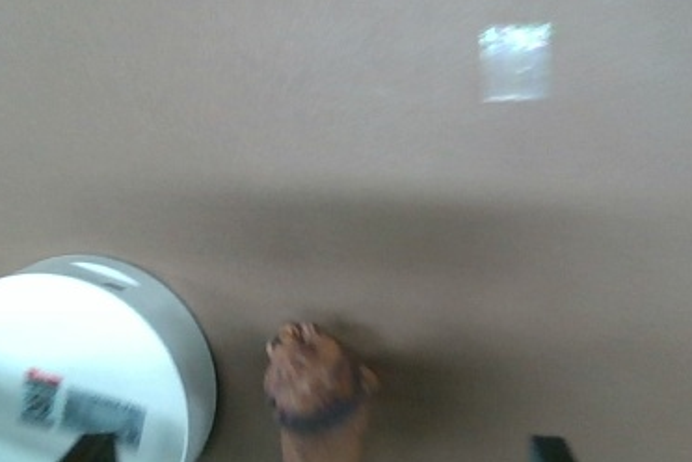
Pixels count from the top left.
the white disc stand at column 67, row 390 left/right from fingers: left: 0.112 m
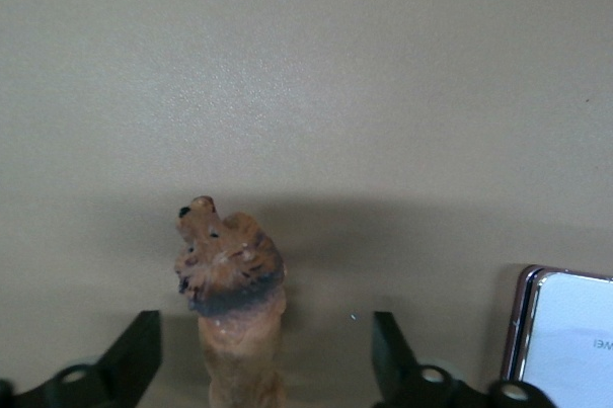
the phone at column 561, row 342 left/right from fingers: right: 0.137 m
